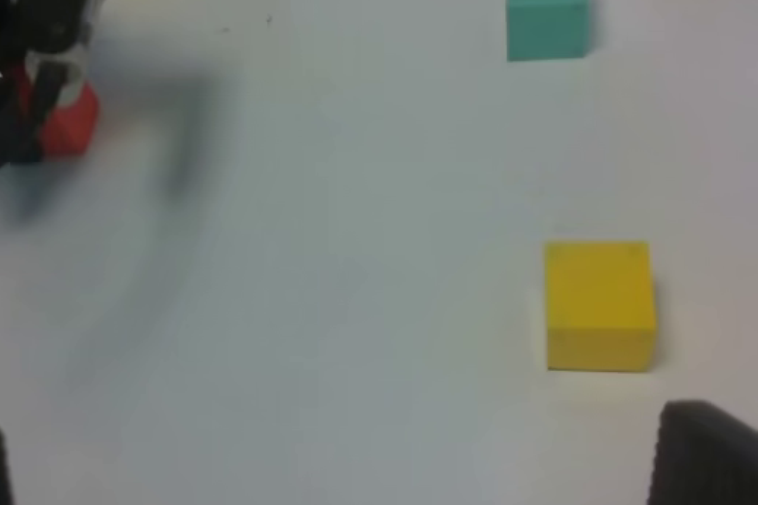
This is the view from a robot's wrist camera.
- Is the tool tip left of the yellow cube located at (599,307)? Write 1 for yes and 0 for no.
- 1
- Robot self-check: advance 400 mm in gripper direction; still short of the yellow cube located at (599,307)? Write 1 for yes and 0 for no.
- 0
